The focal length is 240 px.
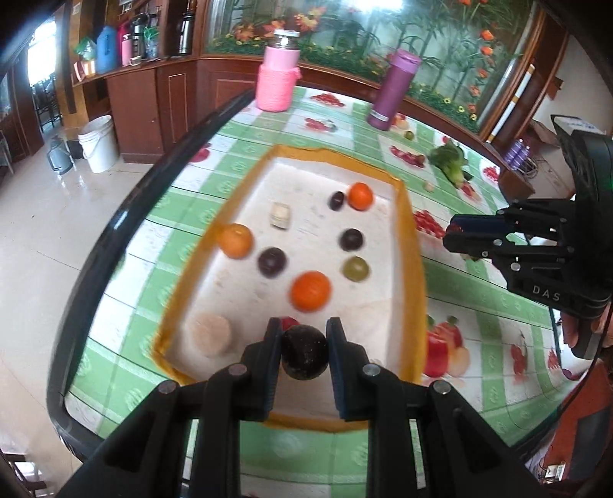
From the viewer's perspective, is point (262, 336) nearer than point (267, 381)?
No

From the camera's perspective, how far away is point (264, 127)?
0.370 metres

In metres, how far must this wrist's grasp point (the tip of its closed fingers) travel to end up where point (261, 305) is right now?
0.078

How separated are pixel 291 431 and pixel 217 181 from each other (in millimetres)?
283

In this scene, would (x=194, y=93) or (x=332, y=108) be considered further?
(x=194, y=93)

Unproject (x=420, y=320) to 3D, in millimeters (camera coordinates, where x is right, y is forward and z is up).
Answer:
(95, 171, -46)

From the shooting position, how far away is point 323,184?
306 mm

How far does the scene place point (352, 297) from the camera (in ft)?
0.733

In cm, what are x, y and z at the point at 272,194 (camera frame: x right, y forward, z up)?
(-3.7, 27.4, 8.3)

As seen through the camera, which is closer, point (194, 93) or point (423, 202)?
point (423, 202)

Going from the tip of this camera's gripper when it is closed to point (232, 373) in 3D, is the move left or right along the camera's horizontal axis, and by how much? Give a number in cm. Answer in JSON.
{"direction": "left", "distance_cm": 2.4}

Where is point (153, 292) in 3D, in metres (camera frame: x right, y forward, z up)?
(-0.136, 0.182, -0.026)

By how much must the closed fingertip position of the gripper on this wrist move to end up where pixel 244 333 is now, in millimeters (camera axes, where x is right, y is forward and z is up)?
(-48, 53, -22)

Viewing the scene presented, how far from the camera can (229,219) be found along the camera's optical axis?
22.1cm

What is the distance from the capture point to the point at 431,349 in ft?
0.694

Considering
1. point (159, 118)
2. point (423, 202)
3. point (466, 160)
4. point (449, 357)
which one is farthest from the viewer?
point (159, 118)

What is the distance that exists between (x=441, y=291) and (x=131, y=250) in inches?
14.04

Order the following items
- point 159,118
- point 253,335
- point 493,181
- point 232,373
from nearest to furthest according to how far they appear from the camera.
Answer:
point 232,373 → point 253,335 → point 493,181 → point 159,118

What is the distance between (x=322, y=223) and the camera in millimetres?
267

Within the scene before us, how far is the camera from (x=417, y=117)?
103.1 centimetres

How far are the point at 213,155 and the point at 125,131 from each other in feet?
4.883

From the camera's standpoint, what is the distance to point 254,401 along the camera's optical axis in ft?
0.207

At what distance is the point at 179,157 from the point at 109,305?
0.219m

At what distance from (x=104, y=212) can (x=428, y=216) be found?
1.583m

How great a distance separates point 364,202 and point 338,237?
61 millimetres

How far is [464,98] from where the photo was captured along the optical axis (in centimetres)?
90.9

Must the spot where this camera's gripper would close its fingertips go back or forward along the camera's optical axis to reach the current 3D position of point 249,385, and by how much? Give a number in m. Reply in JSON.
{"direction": "back", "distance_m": 0.061}
